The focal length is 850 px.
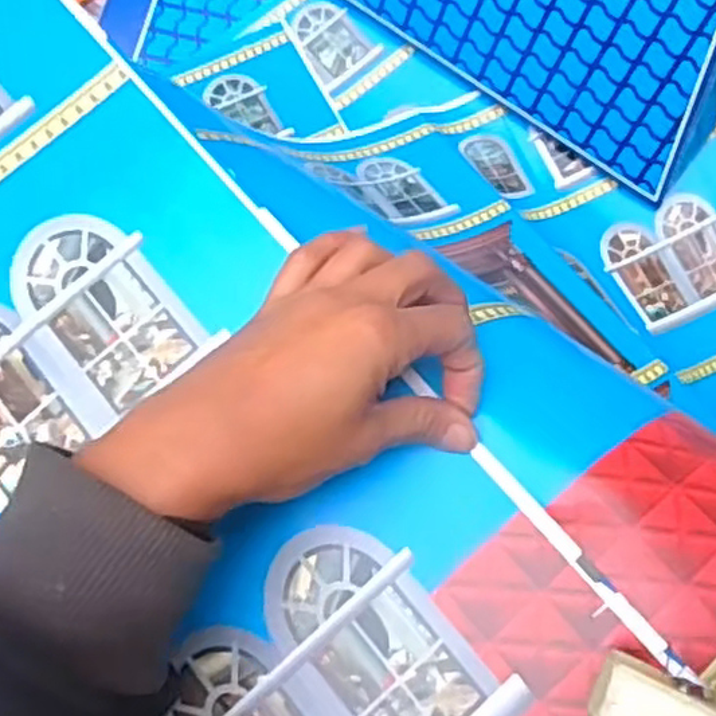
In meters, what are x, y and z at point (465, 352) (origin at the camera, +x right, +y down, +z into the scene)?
(0.046, -0.003, 0.350)

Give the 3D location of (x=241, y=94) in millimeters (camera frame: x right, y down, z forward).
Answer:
(-106, -247, 784)

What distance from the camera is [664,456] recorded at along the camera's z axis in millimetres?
352

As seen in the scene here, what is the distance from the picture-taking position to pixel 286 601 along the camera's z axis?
35.6 centimetres

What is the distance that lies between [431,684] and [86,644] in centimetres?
14.8

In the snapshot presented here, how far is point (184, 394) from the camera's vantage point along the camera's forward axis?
0.30m

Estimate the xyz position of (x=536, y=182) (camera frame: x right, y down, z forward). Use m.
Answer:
(0.166, -0.163, 0.761)

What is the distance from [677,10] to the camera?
632 mm

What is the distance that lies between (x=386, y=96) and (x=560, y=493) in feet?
1.75

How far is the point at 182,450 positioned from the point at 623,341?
448mm

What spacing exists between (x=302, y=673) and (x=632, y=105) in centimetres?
54.5

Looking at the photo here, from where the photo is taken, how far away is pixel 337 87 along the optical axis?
0.79 meters

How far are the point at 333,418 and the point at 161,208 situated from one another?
0.510 feet

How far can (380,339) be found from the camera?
0.31 meters

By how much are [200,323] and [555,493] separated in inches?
6.68

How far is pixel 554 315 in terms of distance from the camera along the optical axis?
0.64 m

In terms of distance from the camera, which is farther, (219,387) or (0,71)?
(0,71)

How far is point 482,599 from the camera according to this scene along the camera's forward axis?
1.120 feet

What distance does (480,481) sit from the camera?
0.35m
